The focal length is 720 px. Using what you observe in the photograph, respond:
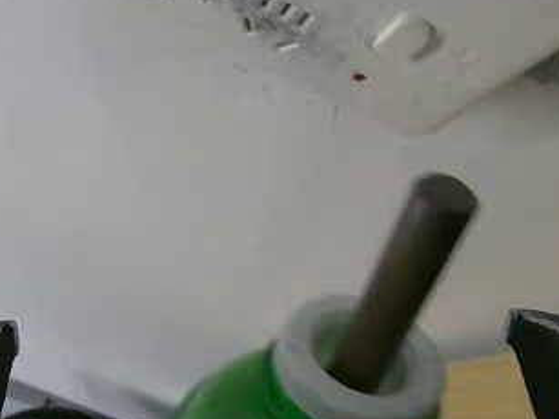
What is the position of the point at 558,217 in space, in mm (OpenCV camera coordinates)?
(123, 5, 328)

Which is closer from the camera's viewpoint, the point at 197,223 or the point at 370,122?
the point at 370,122

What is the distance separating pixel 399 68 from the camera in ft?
0.775

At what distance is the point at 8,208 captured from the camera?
541 mm

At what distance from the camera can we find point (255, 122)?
13.16 inches

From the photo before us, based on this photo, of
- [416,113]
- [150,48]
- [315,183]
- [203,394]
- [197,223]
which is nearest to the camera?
[203,394]

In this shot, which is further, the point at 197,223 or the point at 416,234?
the point at 197,223

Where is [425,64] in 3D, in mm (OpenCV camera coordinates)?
(45, -44, 231)

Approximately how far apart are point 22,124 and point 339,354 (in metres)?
0.366

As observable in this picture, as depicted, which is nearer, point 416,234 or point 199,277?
point 416,234

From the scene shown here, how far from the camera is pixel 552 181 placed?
0.302 metres

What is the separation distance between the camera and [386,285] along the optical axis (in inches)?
3.08

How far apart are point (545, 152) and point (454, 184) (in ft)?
0.753

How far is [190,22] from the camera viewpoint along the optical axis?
0.240 m

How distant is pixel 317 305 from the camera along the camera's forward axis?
89 mm

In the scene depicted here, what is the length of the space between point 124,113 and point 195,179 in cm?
6.1

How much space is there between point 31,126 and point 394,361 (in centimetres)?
36.5

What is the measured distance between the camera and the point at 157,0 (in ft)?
0.766

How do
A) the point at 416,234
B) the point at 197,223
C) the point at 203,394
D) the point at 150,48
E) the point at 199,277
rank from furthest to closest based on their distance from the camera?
the point at 199,277, the point at 197,223, the point at 150,48, the point at 203,394, the point at 416,234

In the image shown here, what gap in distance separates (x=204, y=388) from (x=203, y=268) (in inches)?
16.84

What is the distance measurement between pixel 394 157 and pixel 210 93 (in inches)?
3.42

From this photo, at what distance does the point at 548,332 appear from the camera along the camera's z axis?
0.095m

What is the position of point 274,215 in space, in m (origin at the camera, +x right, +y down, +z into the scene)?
(-0.003, 0.005, 0.414)
